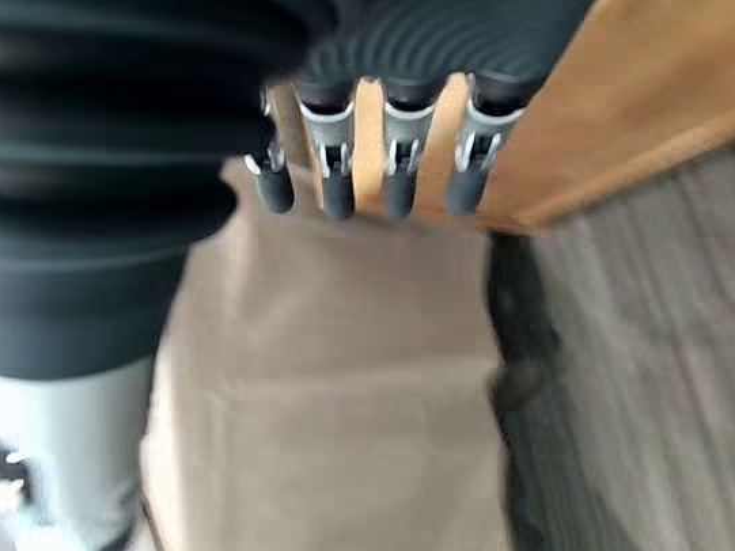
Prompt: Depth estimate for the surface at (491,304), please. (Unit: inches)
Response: Somewhere near 31.6 inches.

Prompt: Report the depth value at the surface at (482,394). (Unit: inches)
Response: Depth: 23.8 inches.

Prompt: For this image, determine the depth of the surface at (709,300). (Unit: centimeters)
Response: Around 54.5 centimeters.

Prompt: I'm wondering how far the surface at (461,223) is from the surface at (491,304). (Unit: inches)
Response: About 8.4 inches apart.

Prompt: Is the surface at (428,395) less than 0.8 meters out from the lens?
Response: yep

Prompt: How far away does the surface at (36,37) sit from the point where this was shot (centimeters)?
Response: Somewhere near 4.4 centimeters.

